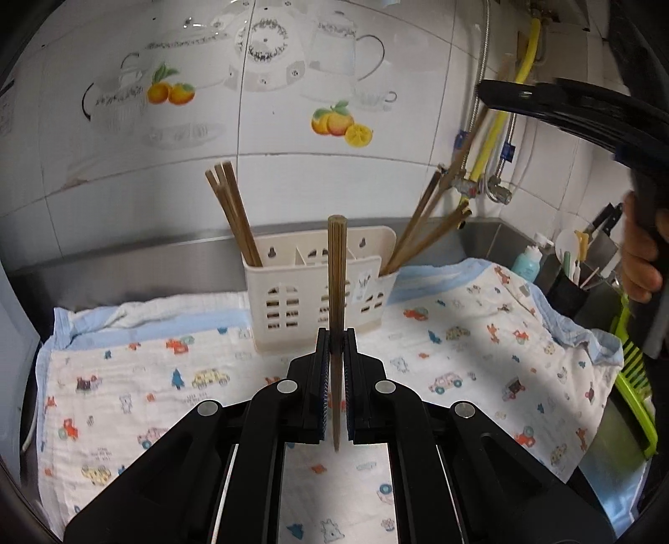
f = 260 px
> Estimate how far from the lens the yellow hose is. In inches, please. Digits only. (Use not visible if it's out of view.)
15.8
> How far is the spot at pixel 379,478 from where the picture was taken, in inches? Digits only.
8.0
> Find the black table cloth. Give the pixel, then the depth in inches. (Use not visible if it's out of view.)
not visible
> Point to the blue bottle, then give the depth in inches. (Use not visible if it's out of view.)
527,259, 19.0 inches
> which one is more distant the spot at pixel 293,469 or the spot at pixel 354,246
spot at pixel 354,246
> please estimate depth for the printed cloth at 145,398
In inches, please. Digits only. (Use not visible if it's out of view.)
8.8
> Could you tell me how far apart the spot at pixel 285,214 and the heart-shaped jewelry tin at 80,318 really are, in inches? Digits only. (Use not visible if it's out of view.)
not visible
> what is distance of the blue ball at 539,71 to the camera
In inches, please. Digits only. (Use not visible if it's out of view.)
not visible
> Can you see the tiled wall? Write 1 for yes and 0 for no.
1
